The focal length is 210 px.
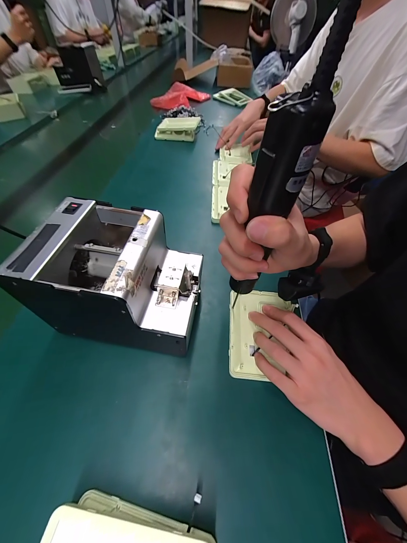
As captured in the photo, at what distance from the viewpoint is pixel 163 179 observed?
571 millimetres

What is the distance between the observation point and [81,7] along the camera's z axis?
1.600 meters

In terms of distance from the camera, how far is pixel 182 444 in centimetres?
23.5

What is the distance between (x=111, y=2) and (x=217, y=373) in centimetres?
218.6

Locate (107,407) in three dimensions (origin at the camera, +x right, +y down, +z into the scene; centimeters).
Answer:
(-11.6, 16.5, 25.2)

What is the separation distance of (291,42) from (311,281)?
2650mm

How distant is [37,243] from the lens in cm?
20.7

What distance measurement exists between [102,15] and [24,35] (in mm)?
1468

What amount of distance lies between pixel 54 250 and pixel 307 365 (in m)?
0.305

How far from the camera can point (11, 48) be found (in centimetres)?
95.5

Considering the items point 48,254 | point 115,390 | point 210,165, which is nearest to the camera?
point 48,254

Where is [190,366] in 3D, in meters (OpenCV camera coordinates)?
(-0.017, 0.131, 0.288)

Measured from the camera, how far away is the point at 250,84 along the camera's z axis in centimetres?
111.7

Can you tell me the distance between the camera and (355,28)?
20.04 inches

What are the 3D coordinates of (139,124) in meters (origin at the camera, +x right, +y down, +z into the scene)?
(-0.239, -0.547, 0.778)

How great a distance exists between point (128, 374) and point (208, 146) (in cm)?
71.6

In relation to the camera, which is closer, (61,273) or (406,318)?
(61,273)

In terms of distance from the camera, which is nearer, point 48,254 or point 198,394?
point 48,254

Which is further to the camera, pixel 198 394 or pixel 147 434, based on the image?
pixel 198 394

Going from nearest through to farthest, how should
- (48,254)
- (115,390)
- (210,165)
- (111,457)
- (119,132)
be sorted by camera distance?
(48,254) < (111,457) < (115,390) < (210,165) < (119,132)

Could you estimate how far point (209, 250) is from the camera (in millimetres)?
420

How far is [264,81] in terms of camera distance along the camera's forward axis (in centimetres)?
107.1

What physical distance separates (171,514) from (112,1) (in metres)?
2.301
